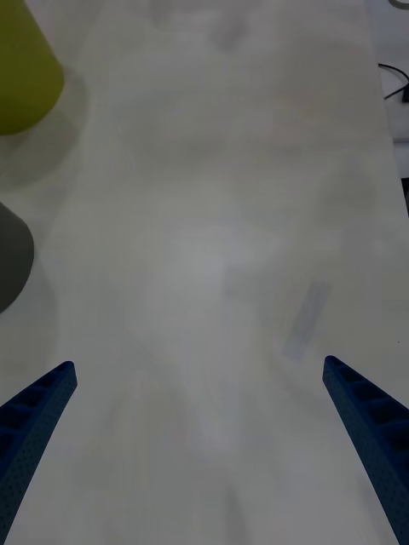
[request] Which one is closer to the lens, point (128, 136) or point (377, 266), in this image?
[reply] Point (377, 266)
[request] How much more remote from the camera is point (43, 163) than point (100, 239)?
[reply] 63 millimetres
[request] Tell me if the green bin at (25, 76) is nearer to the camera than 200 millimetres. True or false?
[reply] False
